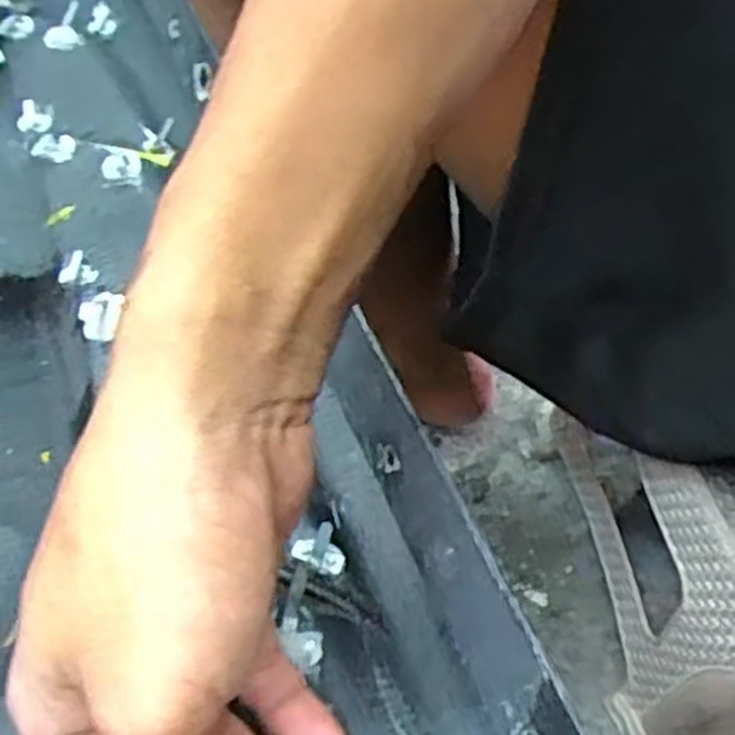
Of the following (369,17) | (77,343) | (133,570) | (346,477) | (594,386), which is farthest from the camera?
(594,386)

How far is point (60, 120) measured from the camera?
0.514 m

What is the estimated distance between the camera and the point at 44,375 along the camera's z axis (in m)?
0.404

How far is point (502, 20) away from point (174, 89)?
27.3 centimetres

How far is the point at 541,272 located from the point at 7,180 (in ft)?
0.992

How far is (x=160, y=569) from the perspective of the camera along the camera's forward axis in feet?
0.615

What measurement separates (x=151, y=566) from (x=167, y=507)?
0.013 metres

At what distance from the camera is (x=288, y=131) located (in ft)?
0.723

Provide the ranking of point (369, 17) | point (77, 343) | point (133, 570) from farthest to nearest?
point (77, 343), point (369, 17), point (133, 570)

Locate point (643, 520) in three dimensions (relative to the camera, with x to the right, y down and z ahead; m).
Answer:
(0.196, 0.109, 0.644)

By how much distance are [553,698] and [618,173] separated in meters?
0.223

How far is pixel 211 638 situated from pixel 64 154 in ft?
1.165

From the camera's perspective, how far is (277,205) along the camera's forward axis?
8.59 inches

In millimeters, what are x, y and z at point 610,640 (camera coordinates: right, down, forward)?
(158, 179, 589)

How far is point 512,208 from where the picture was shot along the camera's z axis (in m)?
0.394

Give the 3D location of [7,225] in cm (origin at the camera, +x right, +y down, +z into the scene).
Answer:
(-19.3, -7.6, 47.0)

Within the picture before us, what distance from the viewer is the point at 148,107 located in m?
0.502

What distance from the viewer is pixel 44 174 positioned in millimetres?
476

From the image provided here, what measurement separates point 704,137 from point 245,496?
260mm

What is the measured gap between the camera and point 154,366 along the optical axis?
0.197 metres

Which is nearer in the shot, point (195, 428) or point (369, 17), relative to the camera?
point (195, 428)

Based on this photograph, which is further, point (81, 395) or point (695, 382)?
point (695, 382)

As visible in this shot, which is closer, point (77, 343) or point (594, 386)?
point (77, 343)
